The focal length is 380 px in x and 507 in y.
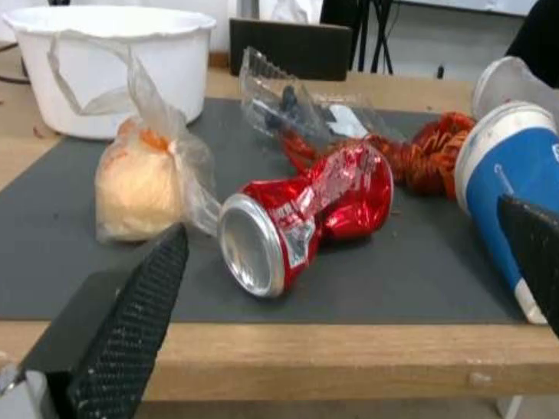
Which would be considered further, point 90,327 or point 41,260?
point 41,260

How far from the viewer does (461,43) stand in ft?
8.743

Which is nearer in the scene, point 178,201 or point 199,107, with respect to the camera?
point 178,201

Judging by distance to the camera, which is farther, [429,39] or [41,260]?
[429,39]

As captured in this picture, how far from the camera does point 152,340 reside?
3.87 inches

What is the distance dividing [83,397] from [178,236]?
0.155ft

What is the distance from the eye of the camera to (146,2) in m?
0.741

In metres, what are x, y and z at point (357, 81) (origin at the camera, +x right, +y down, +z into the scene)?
(0.159, -0.194, 0.733)

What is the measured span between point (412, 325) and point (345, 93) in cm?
47.8

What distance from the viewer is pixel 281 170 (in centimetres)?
39.5

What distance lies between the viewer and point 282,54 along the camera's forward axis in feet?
2.247

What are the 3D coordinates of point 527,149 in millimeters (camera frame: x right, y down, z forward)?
(185, -33, 260)

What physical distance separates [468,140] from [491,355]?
0.137 m

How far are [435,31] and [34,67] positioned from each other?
109.87 inches

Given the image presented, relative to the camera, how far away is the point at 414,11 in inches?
101.72

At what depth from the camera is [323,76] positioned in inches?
27.99

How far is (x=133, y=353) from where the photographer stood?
8.9 centimetres

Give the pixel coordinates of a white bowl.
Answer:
[110, 62]
